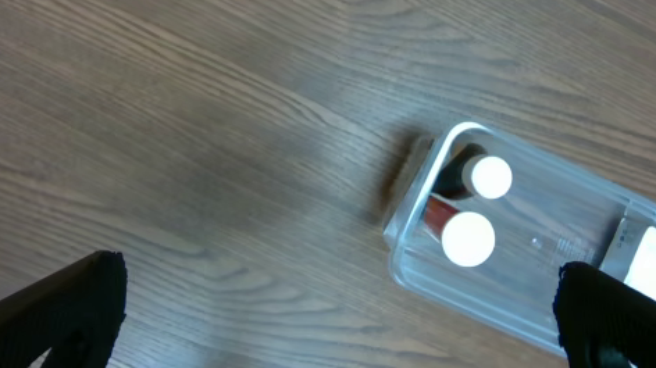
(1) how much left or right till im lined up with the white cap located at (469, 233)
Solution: 82 mm right or so.
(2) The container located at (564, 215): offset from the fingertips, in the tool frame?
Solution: Shift 220 mm right, 206 mm down and 283 mm forward.
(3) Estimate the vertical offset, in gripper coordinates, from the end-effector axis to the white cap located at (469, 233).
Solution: Move the gripper 117 mm down.
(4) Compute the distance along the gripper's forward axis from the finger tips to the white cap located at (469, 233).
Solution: About 152 mm.
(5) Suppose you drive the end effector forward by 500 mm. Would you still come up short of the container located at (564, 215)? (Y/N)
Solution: N
